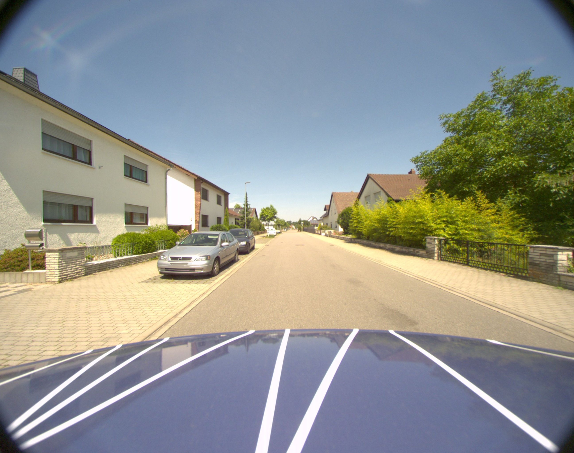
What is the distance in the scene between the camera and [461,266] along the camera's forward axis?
7627mm

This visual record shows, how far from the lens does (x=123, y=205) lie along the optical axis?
11493 millimetres

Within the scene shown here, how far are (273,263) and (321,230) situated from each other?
29920 mm

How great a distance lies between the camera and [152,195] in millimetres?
13863

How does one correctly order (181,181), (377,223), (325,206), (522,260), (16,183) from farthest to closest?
(325,206)
(181,181)
(377,223)
(16,183)
(522,260)

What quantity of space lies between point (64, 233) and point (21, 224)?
1390mm

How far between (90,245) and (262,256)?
8288 mm

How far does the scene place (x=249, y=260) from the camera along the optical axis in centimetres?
1058

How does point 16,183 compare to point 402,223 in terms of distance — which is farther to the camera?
point 402,223

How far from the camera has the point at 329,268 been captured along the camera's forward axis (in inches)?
326

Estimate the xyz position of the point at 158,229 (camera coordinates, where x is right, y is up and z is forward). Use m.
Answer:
(-7.83, -0.02, 12.18)

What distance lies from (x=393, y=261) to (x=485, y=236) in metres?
3.95

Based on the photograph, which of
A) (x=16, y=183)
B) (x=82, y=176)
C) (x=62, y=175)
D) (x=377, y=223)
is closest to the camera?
(x=16, y=183)

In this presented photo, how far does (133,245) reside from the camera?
8.46 metres

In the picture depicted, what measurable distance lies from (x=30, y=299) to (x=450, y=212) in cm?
1427

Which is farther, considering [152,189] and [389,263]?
[152,189]

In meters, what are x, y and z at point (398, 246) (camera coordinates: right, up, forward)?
(6.58, -1.07, 11.97)

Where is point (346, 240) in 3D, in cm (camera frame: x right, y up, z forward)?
(634, -127, 2206)

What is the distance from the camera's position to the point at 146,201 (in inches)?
523

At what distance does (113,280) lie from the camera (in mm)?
6405

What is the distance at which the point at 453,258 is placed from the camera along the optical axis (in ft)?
29.9

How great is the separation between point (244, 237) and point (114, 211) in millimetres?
7299

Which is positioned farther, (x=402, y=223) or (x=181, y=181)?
(x=181, y=181)
